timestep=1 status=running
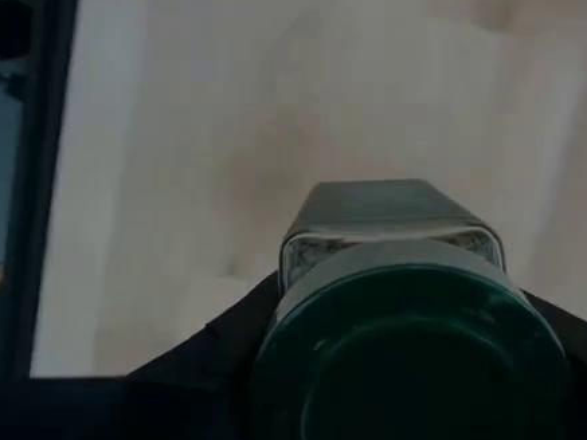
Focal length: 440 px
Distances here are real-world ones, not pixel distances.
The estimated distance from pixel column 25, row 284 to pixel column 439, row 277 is 10 in.
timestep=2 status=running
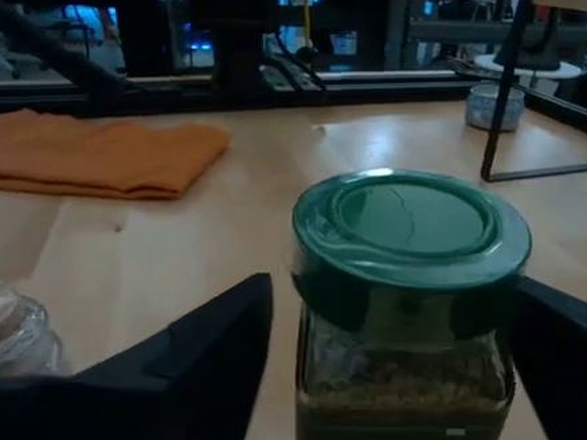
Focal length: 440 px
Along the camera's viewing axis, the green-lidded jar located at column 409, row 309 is 3 in out.
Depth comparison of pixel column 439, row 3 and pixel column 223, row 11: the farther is pixel column 439, row 3.
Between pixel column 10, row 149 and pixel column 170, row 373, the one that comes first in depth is pixel column 170, row 373.
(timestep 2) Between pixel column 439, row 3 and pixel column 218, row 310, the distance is 117 in.
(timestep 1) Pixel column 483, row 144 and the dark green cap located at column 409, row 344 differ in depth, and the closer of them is the dark green cap located at column 409, row 344.
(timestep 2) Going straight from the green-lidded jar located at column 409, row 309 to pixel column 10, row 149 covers 15 in.
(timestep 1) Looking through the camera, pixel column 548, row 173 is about 8 in away.
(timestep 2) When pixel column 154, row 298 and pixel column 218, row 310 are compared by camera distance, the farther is pixel column 154, row 298.
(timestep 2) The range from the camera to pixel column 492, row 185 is 14 in.
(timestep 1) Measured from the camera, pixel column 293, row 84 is 9 in away.
